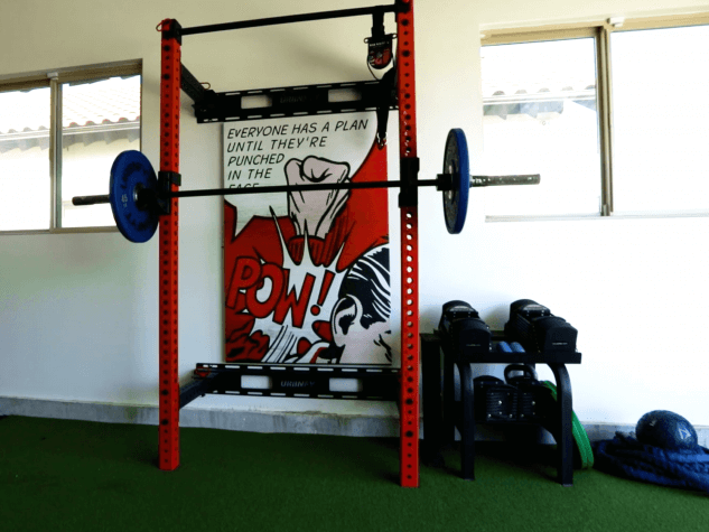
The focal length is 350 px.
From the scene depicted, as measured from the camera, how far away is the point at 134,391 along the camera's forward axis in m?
2.00

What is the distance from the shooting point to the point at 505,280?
1.82 metres

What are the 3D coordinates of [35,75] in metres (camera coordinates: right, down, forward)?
(-2.03, -1.21, 2.21)

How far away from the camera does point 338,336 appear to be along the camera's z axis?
1.88 metres

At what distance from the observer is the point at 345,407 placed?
6.12ft

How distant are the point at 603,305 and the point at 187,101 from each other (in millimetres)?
2453

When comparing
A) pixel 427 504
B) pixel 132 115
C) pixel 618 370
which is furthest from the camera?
pixel 132 115

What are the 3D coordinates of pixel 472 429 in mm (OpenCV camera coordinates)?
(474, 661, 1442)

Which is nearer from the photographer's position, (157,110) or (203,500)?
(203,500)

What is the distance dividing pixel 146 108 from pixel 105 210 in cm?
67

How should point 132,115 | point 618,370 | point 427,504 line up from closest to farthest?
point 427,504 → point 618,370 → point 132,115

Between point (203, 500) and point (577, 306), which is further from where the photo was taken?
point (577, 306)

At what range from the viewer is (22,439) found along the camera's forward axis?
5.94 ft

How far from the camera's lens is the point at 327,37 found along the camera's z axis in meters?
1.91

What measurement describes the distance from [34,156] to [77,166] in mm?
359

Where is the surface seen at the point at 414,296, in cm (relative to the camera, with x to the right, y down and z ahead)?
(24, 12, 140)

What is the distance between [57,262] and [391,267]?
2.00 m

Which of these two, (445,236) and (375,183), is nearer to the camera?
(375,183)

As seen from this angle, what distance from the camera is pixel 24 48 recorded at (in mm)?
2155

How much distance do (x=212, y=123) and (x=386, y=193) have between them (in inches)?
41.6

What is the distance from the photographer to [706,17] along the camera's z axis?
1824 millimetres

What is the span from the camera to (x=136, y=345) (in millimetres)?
2007

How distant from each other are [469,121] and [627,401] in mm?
1595
